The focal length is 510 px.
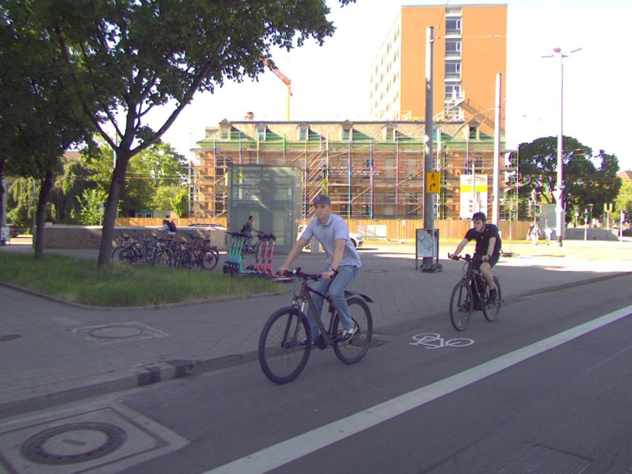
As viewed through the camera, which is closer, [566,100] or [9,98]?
[9,98]

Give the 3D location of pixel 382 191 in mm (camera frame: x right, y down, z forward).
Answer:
(7845, -5302, 61730)

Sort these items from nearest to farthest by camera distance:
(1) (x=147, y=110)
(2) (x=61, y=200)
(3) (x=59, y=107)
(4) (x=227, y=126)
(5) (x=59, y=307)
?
(5) (x=59, y=307)
(1) (x=147, y=110)
(3) (x=59, y=107)
(2) (x=61, y=200)
(4) (x=227, y=126)

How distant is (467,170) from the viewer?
68402mm

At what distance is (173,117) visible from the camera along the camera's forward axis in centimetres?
1303

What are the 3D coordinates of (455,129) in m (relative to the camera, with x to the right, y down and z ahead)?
(16.80, -12.62, 63.71)

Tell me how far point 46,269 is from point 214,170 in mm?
48625

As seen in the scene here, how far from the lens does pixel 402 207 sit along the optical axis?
6193cm

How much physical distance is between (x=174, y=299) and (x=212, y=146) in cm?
5340

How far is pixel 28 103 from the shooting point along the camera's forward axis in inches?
535

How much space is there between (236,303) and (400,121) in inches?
2310

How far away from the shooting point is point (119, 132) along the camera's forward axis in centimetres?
1303

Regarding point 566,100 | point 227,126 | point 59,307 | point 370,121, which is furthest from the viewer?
point 370,121

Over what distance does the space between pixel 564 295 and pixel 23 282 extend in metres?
12.1

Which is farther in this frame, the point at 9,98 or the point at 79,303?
the point at 9,98

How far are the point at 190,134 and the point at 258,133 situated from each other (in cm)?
819

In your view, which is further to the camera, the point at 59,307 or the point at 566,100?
the point at 566,100

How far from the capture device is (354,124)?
63876mm

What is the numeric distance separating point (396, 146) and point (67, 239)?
42.8 meters

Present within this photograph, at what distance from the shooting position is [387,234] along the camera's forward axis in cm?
5188

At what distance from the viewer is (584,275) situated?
15.6m

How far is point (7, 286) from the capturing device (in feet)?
35.1

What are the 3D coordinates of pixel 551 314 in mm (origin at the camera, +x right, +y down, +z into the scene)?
(4015, 1275, 9318)
